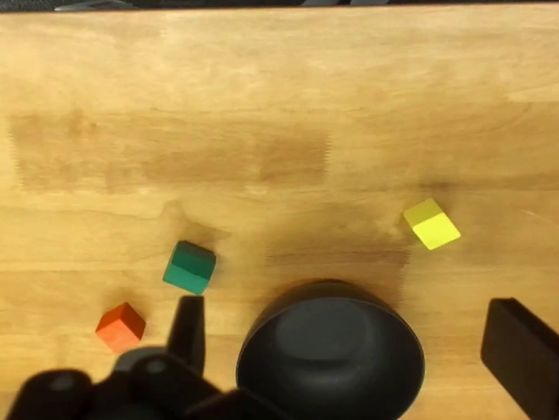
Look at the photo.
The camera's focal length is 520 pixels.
How broad is the green block located at (190, 268)?
Answer:
It's about 3.9 cm across.
What's the real length of the yellow block located at (432, 223), longest dimension?
Answer:
Estimated 4.3 cm.
Estimate the yellow block located at (432, 223)'s real width, not how big it looks in the image.
Answer:
It measures about 2.9 cm.
depth of the orange block located at (121, 328)
Answer:
Close to 50.3 cm.
